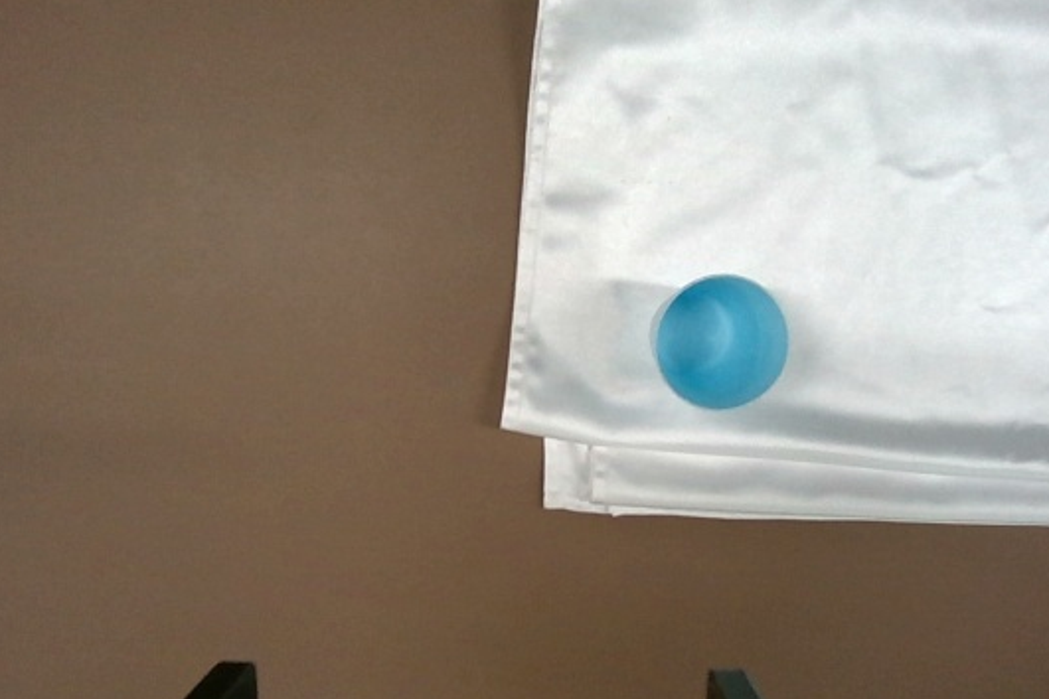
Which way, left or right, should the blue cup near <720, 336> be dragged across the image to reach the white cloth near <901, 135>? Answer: right
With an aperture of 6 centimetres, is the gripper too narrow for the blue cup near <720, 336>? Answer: yes
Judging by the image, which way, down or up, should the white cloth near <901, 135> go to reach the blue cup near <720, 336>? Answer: down
